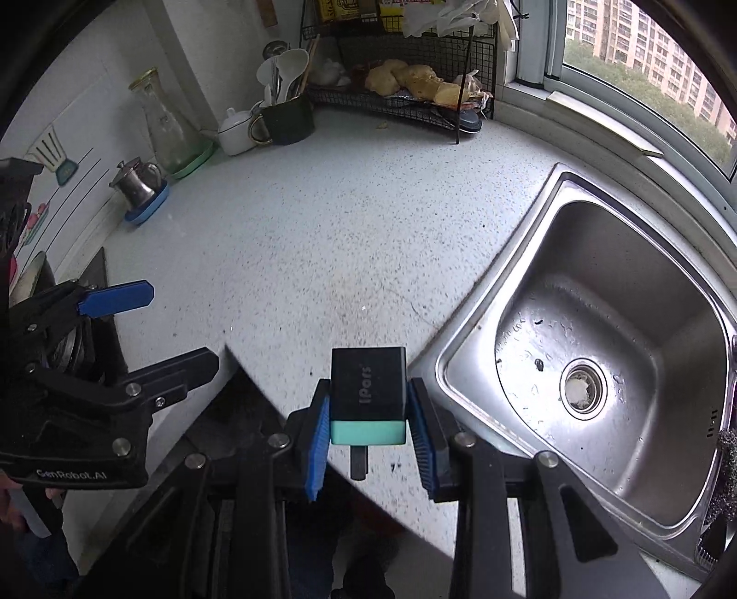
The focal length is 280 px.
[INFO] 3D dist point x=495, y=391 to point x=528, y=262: 14.0 cm
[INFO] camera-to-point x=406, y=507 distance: 16.3 cm
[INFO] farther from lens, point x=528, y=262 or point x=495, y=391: point x=528, y=262
